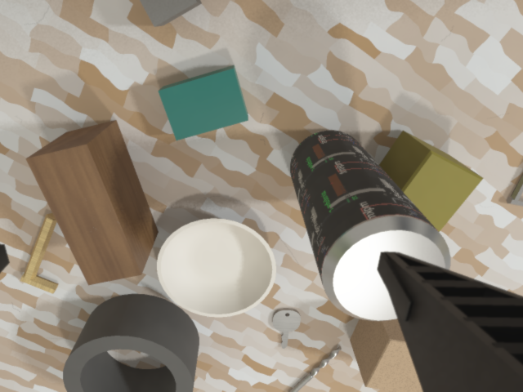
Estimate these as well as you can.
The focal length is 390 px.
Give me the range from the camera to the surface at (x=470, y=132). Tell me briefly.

27.9cm, roughly.

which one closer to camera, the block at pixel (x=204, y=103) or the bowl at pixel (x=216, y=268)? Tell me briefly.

The block is the nearer one.

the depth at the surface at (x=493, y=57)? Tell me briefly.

About 25.8cm from the camera.

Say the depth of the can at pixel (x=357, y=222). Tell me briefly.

It's about 15.8cm away.

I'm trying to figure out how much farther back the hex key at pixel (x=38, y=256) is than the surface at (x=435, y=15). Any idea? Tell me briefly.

by 5.2cm

